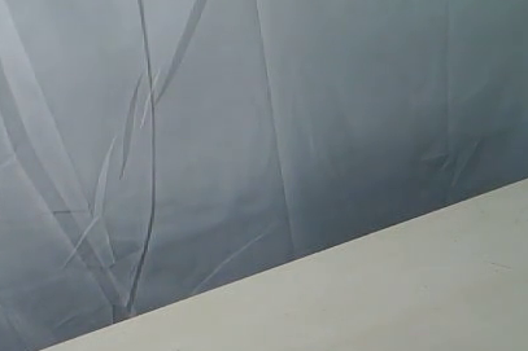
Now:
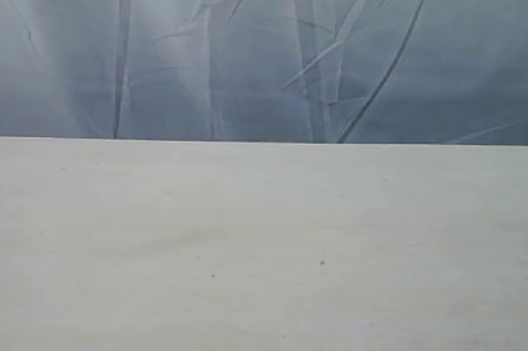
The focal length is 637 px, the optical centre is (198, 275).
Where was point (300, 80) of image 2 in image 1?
[76, 257]
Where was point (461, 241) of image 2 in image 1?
out of view
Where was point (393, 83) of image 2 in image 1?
[158, 232]
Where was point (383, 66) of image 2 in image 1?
[144, 223]
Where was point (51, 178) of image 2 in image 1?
out of view
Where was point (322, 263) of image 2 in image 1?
out of view
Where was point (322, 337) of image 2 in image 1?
out of view
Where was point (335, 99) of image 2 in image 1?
[113, 261]
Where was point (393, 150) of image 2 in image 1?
[178, 308]
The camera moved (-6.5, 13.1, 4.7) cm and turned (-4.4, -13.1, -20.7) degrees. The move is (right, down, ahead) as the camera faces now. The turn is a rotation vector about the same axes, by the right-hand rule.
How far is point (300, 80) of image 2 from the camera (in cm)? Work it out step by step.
Same point in image 1: (76, 257)
Lens distortion: small
Corrected for the turn = (76, 257) rotated by (4.4, 13.1, 20.7) degrees = (243, 194)
Parallax in y = 194 - 80 = 114 px
Pixels from centre = 194 - 275 = -81 px
Depth = (focal length × move down - pixels from centre × move ahead) / parallax = (637 × 13.1 - (-81) × 4.7) / 114 = (8344.7 - (-380.7)) / 114 = 8725.4 / 114 = 76.5 cm
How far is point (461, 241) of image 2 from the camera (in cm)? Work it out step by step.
Same point in image 1: out of view, so can't triangulate
Depth by eye ≈ 50.7 cm
